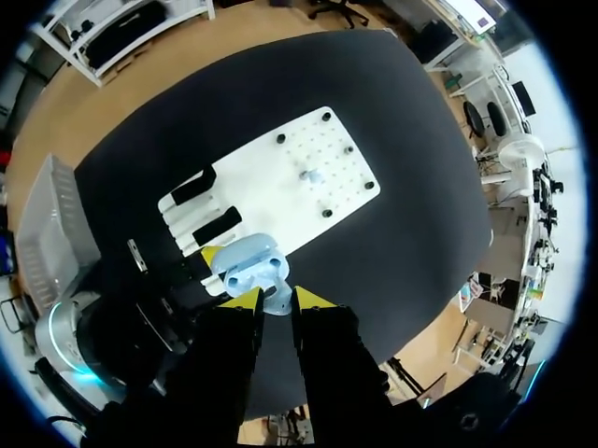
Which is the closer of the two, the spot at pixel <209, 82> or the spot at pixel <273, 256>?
spot at pixel <273, 256>
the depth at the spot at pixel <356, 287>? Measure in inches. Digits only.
11.1
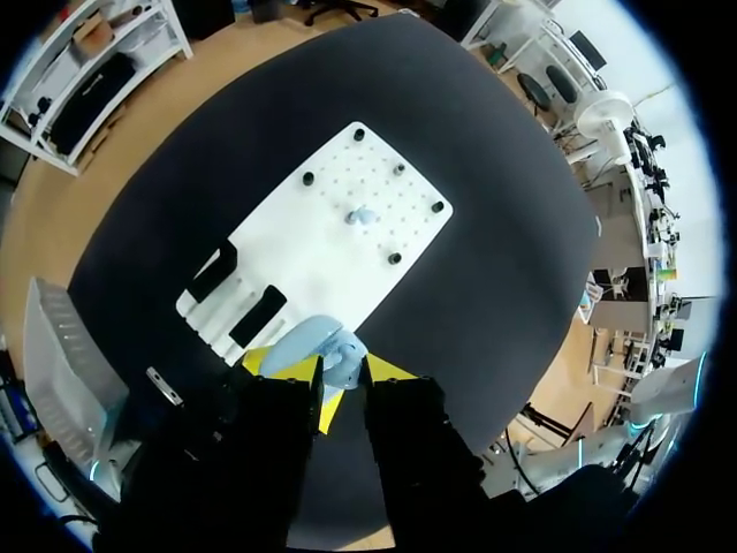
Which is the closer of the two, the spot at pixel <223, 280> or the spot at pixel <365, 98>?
spot at pixel <223, 280>
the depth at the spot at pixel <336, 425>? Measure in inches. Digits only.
9.3
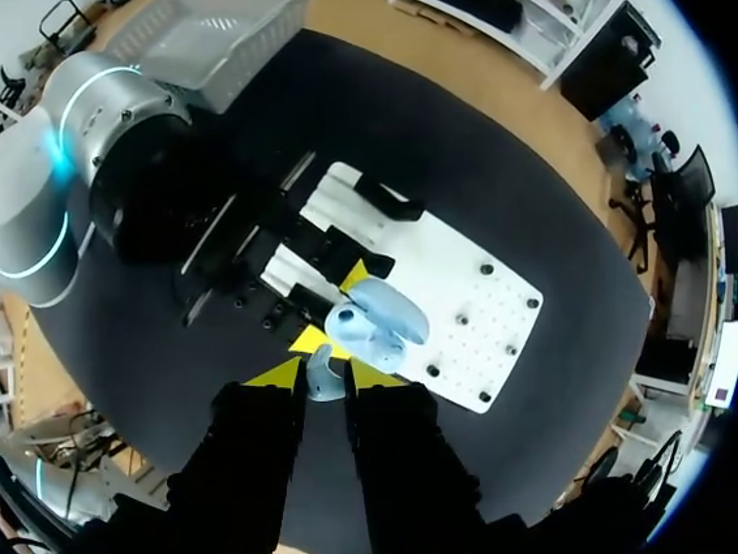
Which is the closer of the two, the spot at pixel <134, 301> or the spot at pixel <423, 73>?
spot at pixel <134, 301>
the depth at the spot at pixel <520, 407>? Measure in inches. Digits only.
11.5
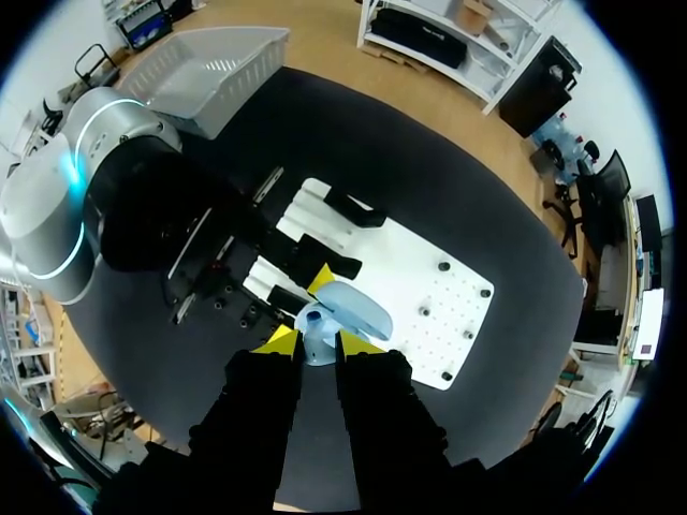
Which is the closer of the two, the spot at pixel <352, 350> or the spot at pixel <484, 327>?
spot at pixel <352, 350>
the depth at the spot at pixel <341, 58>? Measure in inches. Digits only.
48.3
